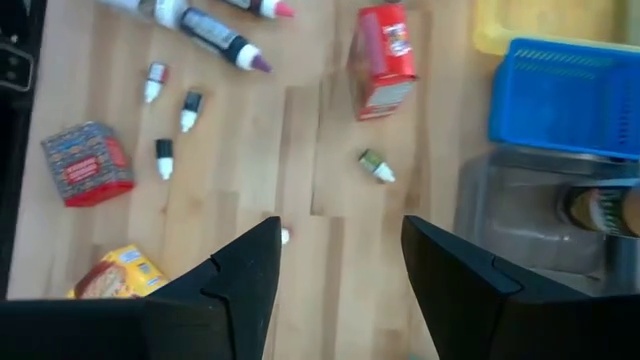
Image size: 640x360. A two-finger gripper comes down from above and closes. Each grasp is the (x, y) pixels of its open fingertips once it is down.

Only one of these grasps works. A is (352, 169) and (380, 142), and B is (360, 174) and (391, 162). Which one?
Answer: B

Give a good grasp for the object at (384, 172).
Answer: [[366, 180], [390, 154]]

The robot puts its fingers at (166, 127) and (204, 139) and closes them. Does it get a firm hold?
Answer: No

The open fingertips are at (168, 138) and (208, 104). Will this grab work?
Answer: No

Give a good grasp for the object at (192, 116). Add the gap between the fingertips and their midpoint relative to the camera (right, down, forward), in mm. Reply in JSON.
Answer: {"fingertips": [[177, 109], [207, 117]], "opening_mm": 38, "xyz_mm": [-154, -79, 399]}

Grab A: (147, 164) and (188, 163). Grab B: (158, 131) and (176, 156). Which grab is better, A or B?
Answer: A

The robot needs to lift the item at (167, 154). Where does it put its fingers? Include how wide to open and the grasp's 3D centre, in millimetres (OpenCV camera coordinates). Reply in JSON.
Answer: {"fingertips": [[153, 160], [182, 159]], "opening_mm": 36, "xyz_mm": [-182, -22, 396]}

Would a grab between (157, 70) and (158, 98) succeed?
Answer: No

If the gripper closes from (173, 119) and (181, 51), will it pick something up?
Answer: No

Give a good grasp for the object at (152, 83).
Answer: [[144, 80], [172, 88]]

